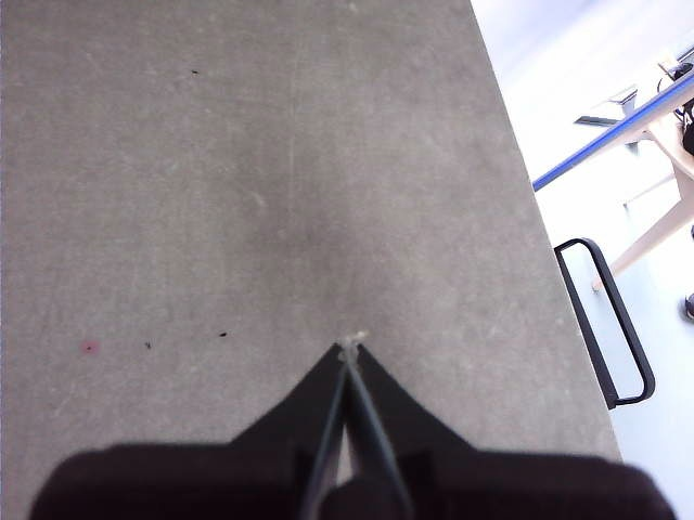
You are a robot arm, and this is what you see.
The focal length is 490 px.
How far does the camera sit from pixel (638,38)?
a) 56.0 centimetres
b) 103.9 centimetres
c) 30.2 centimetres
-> b
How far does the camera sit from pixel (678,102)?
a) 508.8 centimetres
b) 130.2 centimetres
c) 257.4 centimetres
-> b
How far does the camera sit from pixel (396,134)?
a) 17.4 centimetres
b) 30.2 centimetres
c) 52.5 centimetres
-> c
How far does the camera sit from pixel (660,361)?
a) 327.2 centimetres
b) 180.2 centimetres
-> b
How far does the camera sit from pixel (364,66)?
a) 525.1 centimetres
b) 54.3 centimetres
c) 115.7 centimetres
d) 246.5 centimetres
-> b
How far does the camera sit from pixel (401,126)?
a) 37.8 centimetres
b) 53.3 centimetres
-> b
